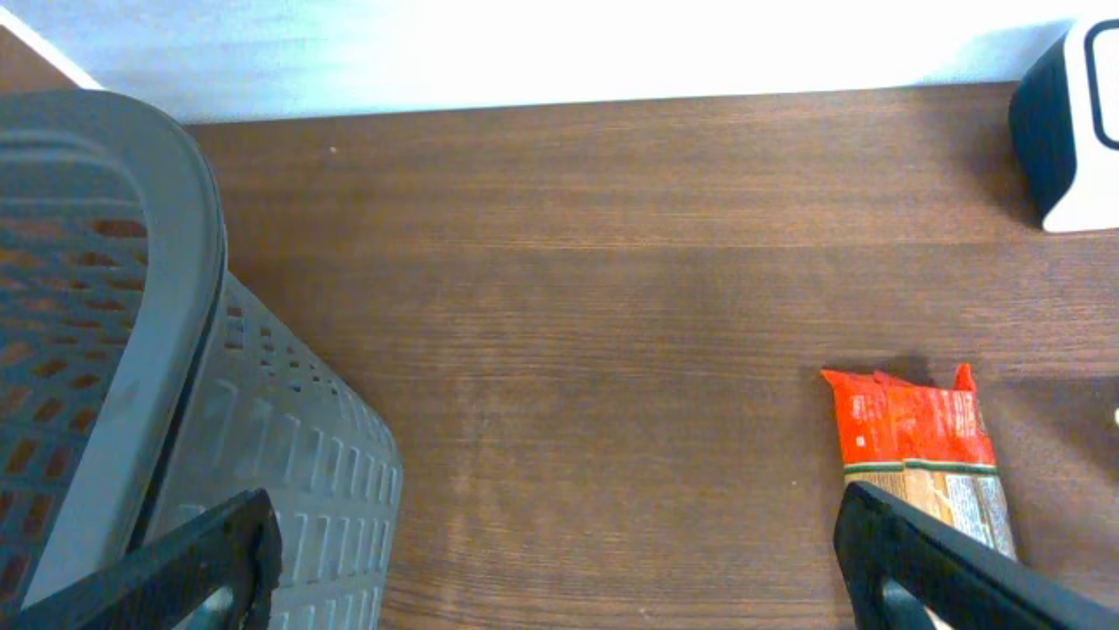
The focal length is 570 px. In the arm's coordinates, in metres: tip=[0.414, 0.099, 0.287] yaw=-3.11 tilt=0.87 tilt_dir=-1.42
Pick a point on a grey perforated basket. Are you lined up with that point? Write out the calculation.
Grey perforated basket: pixel (177, 408)
Going straight down, the gripper lands at: (618, 551)
Error right in the picture ≈ -0.099 m
Error up in the picture ≈ 0.026 m
Picture right, in the arm's axes = (cos(yaw), sin(yaw)) = (cos(-3.11), sin(-3.11)) = (-1.000, -0.032)
Picture up, in the arm's axes = (-sin(yaw), cos(yaw)) = (0.032, -1.000)
Move = error right * picture right + error up * picture up = -0.099 * (-1.000, -0.032) + 0.026 * (0.032, -1.000) = (0.100, -0.023) m
Target = tip + move = (0.414, 0.099) + (0.100, -0.023) = (0.514, 0.076) m
Length of the move = sqrt(0.100^2 + (-0.023)^2) = 0.103 m
Lined up (within 0.02 m)? 0.103 >= 0.02, so no
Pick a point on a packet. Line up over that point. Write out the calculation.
Packet: pixel (915, 443)
Going straight down, the gripper lands at: (618, 551)
Error right in the picture ≈ 0.184 m
Error up in the picture ≈ 0.061 m
Picture right, in the arm's axes = (cos(yaw), sin(yaw)) = (cos(-3.11), sin(-3.11)) = (-1.000, -0.032)
Picture up, in the arm's axes = (-sin(yaw), cos(yaw)) = (0.032, -1.000)
Move = error right * picture right + error up * picture up = 0.184 * (-1.000, -0.032) + 0.061 * (0.032, -1.000) = (-0.182, -0.067) m
Target = tip + move = (0.414, 0.099) + (-0.182, -0.067) = (0.232, 0.032) m
Length of the move = sqrt((-0.182)^2 + (-0.067)^2) = 0.194 m
Already lined up (within 0.02 m)? 0.194 >= 0.02, so no
